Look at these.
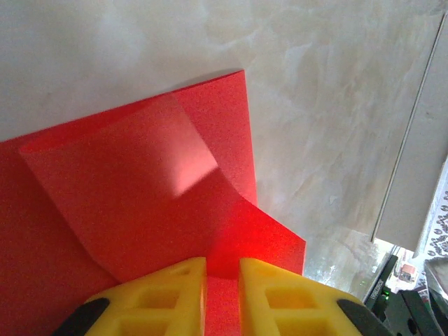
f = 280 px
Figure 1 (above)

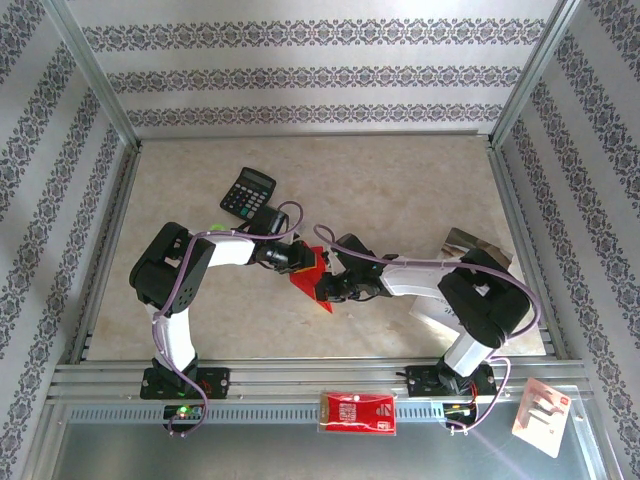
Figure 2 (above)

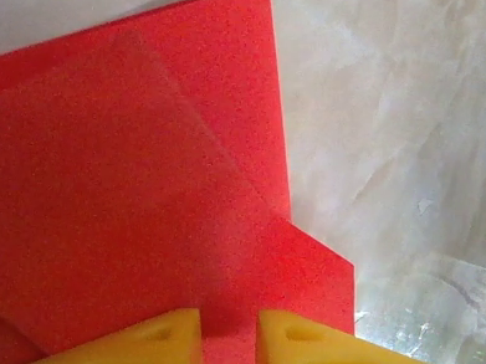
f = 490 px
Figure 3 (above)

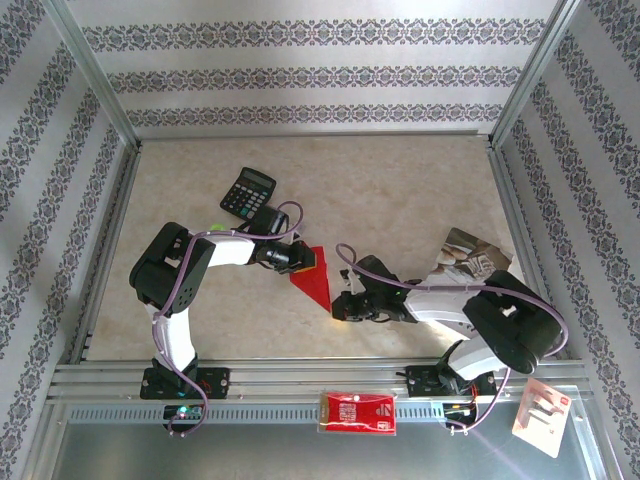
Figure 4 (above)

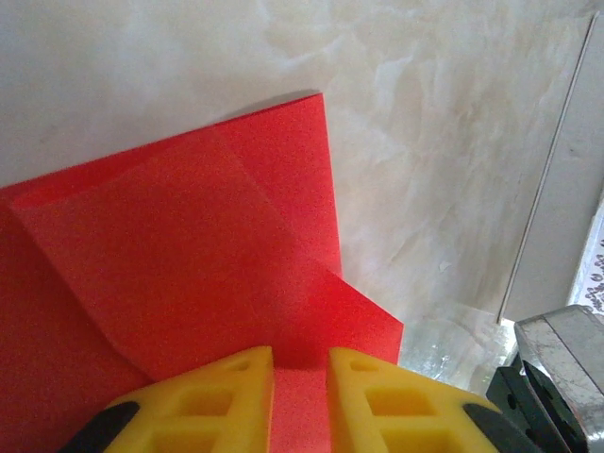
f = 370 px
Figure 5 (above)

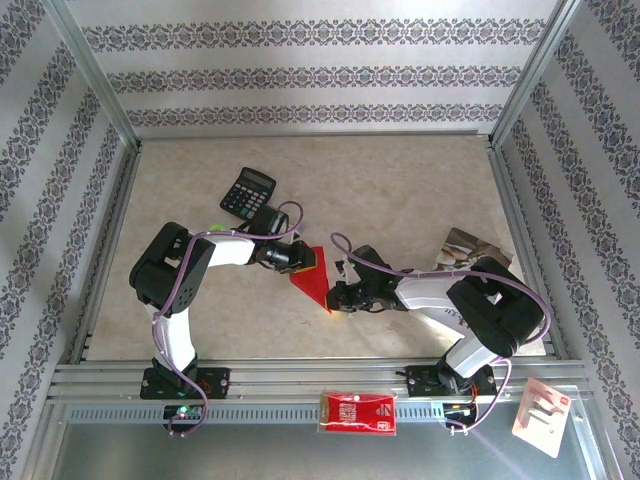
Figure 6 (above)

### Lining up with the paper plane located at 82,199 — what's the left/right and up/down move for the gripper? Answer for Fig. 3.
Left: 0.8 in, up: 1.4 in.

